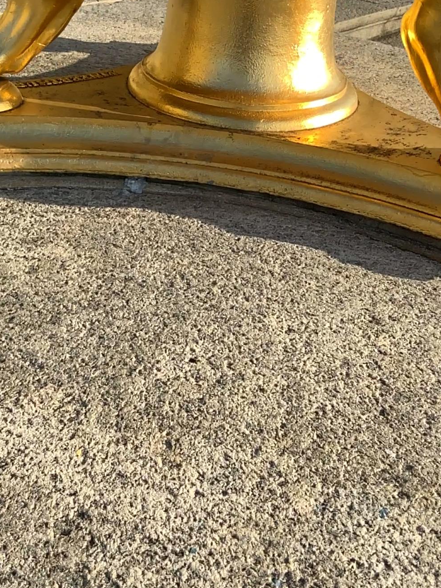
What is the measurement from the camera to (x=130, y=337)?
635mm

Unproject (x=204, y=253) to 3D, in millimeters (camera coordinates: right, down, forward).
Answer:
(-17, -43, 766)

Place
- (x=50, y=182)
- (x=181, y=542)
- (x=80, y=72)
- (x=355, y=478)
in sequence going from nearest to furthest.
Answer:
(x=181, y=542), (x=355, y=478), (x=50, y=182), (x=80, y=72)

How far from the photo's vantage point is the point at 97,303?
2.20 ft

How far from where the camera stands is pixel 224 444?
0.54 m

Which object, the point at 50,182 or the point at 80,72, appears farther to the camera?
the point at 80,72

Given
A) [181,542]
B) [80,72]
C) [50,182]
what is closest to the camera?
[181,542]

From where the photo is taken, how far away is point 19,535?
460 millimetres

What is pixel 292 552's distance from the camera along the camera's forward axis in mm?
472

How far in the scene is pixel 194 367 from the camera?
2.01 feet

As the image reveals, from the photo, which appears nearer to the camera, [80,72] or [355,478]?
[355,478]

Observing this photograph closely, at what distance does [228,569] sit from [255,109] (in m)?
0.60

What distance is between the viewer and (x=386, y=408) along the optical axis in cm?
60

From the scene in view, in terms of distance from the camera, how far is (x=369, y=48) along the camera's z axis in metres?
1.45

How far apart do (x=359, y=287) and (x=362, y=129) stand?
0.27 meters

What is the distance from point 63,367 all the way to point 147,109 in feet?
1.43

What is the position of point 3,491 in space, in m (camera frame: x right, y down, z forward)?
(-0.15, 0.14, 0.49)

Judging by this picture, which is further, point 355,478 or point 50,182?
point 50,182

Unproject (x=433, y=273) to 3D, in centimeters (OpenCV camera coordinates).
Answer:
(23, -2, 78)

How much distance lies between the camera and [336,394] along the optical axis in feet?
1.98

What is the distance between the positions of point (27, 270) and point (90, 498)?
29 centimetres

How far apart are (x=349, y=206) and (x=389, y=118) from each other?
7.3 inches

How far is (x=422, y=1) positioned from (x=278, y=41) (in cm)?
18
